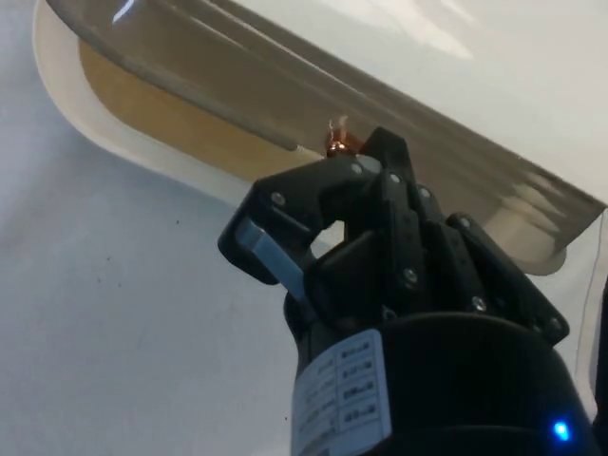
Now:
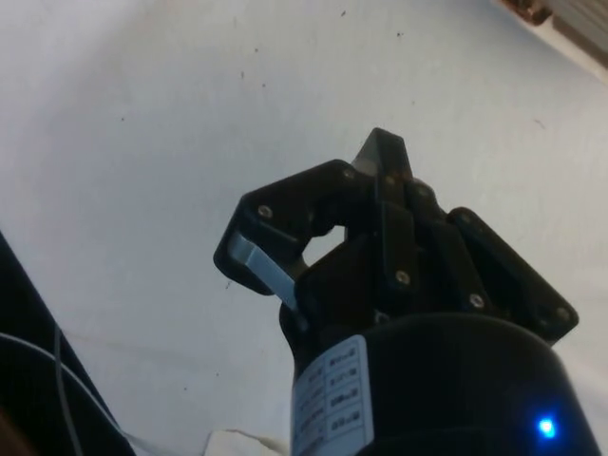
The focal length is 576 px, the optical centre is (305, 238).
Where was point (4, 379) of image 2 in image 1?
out of view
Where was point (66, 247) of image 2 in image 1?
out of view
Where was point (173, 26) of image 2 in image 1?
[34, 254]
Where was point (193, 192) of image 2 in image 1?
[70, 390]
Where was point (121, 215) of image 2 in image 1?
[3, 424]
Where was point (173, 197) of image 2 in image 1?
[52, 398]
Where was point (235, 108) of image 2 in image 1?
[99, 311]
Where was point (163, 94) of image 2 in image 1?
[32, 310]
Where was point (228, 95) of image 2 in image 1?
[91, 301]
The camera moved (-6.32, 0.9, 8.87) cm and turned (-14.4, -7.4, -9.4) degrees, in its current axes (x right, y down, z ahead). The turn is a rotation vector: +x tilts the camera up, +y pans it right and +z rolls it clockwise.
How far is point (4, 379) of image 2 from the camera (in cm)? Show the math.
In image 1: out of view, so can't triangulate
Estimated depth ≈ 86.7 cm
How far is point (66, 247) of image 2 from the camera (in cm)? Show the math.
In image 1: out of view, so can't triangulate
Estimated depth ≈ 60.9 cm
